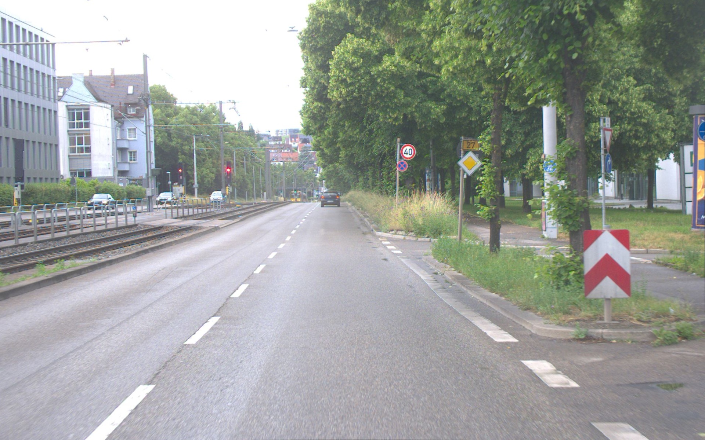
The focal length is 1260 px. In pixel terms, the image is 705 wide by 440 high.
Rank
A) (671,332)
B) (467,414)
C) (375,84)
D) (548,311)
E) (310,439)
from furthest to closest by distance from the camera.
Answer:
(375,84) > (548,311) > (671,332) > (467,414) > (310,439)

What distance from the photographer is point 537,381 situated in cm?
1008

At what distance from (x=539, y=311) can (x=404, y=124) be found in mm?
38201

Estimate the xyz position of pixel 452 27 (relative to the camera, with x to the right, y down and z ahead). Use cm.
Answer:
(206, -379, 2545)

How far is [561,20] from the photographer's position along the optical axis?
15.9 meters

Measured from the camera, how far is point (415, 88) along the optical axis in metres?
50.8

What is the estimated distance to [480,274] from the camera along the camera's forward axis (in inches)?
861

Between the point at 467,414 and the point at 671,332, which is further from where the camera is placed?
the point at 671,332

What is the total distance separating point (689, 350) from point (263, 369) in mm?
4315

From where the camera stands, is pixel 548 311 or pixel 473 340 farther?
pixel 548 311

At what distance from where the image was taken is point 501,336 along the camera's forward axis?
13217mm

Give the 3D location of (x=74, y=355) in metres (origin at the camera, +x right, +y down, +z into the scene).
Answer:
(-2.59, 1.31, 11.82)

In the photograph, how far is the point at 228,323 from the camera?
1453cm

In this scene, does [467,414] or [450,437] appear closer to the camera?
[450,437]

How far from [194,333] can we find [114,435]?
217 inches

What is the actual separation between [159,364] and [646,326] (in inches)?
208

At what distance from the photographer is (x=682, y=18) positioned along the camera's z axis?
20070 millimetres

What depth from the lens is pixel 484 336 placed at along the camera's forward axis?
527 inches

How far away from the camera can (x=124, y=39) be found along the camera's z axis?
3582cm

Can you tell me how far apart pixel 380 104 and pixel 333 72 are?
2.52 metres

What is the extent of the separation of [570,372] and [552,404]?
1.62 meters

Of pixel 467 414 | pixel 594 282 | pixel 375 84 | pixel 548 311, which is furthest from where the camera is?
pixel 375 84

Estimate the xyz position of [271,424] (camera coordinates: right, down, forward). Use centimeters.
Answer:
(-51, 135, 821)
